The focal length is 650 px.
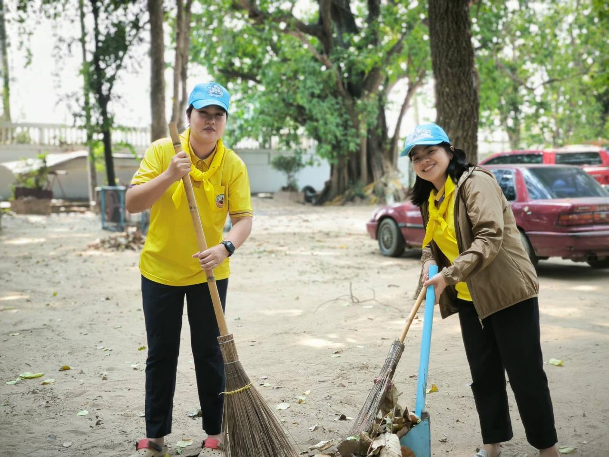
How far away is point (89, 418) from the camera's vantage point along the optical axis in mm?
4020

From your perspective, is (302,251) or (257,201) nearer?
(302,251)

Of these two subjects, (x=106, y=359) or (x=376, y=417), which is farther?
(x=106, y=359)

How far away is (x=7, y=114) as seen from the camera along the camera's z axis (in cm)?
2903

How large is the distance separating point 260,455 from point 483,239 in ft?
4.83

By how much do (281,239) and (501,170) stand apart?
596cm

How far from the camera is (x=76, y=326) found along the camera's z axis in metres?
6.52

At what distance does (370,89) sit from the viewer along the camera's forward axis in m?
23.3

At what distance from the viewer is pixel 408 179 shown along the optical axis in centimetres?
3066

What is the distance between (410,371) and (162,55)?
33.5ft

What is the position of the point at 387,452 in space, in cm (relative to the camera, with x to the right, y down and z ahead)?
(36, 97, 282)

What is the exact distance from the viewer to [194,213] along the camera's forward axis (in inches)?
123

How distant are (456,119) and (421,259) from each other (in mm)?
5816

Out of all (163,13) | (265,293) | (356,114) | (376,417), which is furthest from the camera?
(356,114)

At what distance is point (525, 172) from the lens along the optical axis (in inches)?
351

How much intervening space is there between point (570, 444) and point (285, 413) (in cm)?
166

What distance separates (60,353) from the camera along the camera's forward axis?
5535 millimetres

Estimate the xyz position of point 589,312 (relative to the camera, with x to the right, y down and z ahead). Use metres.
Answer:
(2.91, 0.85, 6.61)

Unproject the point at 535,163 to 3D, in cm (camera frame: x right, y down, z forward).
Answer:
(508, -144, 1428)

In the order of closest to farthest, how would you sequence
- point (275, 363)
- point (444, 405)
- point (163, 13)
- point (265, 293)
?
point (444, 405) < point (275, 363) < point (265, 293) < point (163, 13)

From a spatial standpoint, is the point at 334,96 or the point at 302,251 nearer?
the point at 302,251

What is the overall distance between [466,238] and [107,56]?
51.4 ft

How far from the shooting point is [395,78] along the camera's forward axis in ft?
73.3
